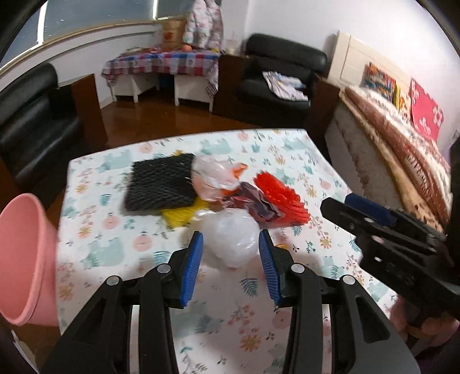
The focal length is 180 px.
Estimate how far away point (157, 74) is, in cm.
164.5
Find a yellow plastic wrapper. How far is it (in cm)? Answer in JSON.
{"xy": [178, 217], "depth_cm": 20.8}
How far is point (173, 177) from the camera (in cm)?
22.7
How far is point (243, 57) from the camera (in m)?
1.001
